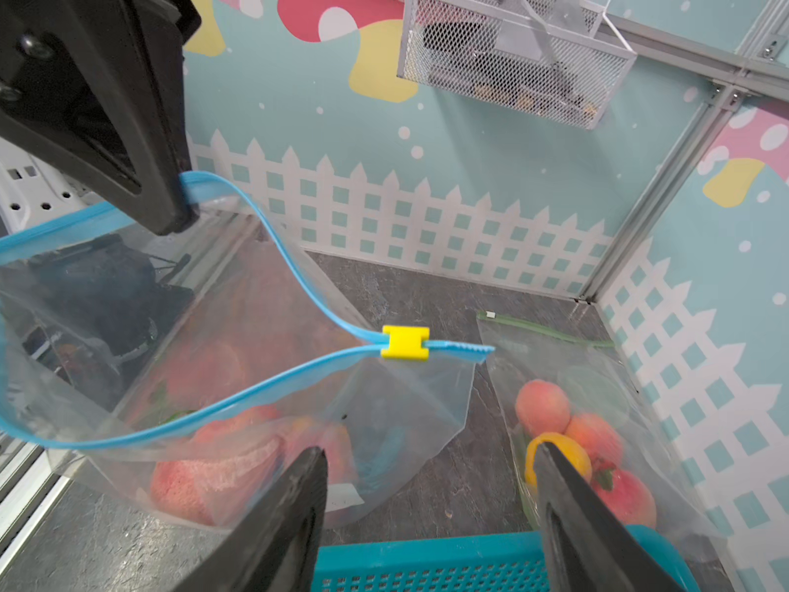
Q: From the camera's view, does the peach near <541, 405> sit left or right of the gripper?
[1] left [2] right
A: [2] right
Q: Left or right: in which direction does the basket near <528, 56> need to move to be horizontally centred, with the camera kept still?
[1] right [2] left
A: [2] left
Q: Moving the basket near <528, 56> toward the peach: up or down, as seen in the picture?
[1] down [2] up
A: [1] down
